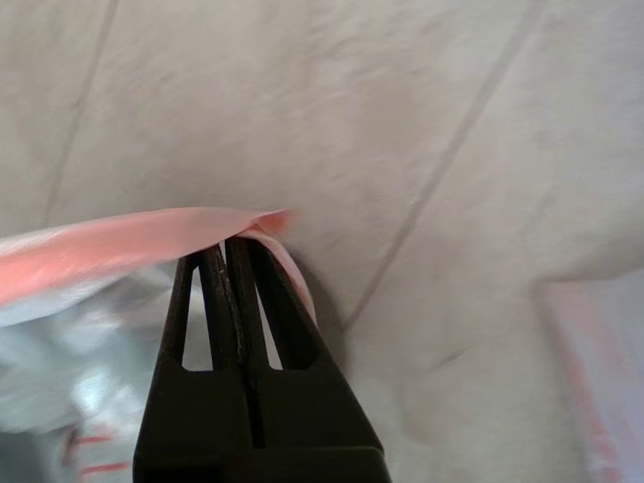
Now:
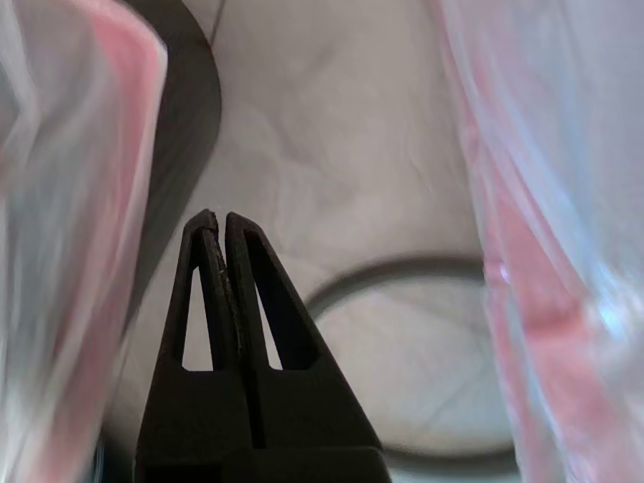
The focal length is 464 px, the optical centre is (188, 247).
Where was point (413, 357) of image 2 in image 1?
out of view
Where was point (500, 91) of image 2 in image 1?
out of view
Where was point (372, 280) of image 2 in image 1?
out of view
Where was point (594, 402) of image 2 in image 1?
out of view
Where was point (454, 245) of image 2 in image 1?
out of view
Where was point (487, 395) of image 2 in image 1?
out of view
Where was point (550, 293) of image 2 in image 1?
out of view
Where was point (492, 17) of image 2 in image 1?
out of view
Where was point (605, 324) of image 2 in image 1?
out of view
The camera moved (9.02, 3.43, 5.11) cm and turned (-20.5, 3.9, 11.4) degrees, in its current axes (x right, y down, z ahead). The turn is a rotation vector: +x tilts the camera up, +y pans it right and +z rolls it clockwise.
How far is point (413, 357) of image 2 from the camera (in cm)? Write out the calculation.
Match in image 1: out of view, so can't triangulate
Depth by eye ≈ 41.5 cm
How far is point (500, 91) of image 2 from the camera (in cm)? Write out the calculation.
Match in image 1: out of view, so can't triangulate
Depth by eye ≈ 19.7 cm
